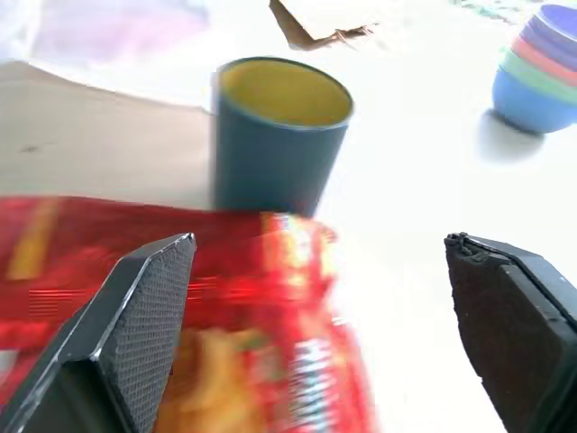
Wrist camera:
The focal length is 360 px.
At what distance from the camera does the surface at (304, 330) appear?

Roughly 145 mm.

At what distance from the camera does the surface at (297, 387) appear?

Roughly 132 mm.

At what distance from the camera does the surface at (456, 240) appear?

Roughly 97 mm.

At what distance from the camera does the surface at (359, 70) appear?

Roughly 411 mm.

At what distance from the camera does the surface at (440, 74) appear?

Roughly 455 mm.

